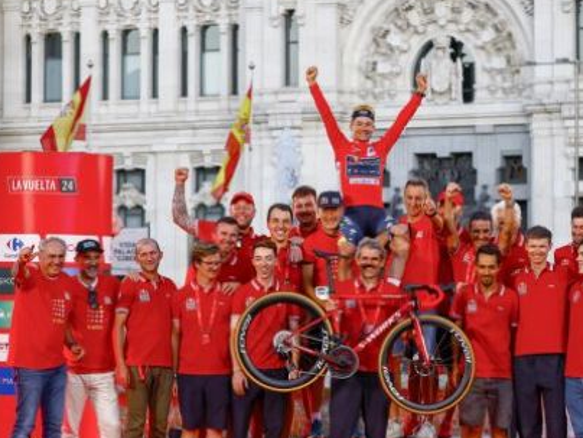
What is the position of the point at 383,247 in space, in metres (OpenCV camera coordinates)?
(0.85, 0.27, 18.58)

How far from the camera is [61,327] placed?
18.5 meters

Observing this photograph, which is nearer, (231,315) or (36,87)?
(231,315)

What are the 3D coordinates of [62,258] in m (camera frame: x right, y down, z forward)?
(-2.11, 0.36, 18.64)

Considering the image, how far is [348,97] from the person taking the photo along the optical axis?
61587 millimetres

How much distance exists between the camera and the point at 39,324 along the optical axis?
18.5 metres

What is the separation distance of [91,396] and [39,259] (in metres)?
1.42

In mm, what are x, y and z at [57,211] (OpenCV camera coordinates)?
(-2332, -72, 20067)

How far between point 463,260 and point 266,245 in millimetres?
2459

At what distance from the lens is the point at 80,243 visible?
19107 mm

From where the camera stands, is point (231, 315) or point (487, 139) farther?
point (487, 139)

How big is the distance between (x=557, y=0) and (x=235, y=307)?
135 ft

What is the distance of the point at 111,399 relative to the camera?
19.0 m

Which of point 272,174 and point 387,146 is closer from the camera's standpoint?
point 387,146

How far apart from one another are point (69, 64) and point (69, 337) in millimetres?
48116

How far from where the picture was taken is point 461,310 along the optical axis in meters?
18.7

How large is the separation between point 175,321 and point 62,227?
1899 mm

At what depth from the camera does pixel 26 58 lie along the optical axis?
67.3m

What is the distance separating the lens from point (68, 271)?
20.1 metres

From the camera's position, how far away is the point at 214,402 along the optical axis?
18509 mm

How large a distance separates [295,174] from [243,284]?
40.5 m
